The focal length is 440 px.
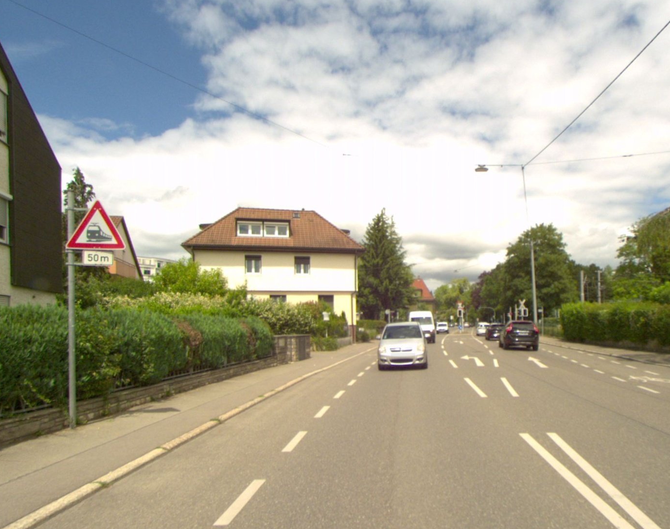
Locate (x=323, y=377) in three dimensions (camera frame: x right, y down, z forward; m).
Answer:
(-0.30, 3.66, 14.15)

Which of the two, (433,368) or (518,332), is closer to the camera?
(433,368)

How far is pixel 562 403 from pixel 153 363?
811cm

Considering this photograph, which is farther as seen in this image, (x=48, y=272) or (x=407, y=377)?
(x=48, y=272)

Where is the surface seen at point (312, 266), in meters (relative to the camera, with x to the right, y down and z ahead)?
(-1.38, 0.27, 33.13)

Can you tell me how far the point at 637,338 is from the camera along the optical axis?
1970 centimetres

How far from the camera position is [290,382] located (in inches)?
493

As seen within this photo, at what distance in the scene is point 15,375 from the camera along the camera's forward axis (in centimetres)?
627

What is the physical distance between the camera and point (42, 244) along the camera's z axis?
15.3m

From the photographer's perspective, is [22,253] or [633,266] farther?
[633,266]

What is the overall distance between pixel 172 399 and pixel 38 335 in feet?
11.3

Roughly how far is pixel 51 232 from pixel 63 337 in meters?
10.2

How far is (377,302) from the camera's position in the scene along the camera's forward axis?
2240 inches

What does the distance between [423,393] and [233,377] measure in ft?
19.0

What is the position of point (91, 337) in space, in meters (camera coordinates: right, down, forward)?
(-3.88, 1.24, 7.69)

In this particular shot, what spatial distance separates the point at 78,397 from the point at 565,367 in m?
14.2

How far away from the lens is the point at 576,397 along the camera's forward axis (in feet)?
27.7

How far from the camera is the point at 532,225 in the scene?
7297cm

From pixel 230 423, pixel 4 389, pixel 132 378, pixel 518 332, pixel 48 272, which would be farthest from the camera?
pixel 518 332

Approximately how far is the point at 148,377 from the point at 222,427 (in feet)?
7.31

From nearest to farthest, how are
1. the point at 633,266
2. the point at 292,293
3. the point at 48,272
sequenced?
the point at 48,272 → the point at 292,293 → the point at 633,266

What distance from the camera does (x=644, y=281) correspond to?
57.1 metres

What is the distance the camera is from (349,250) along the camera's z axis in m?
33.0
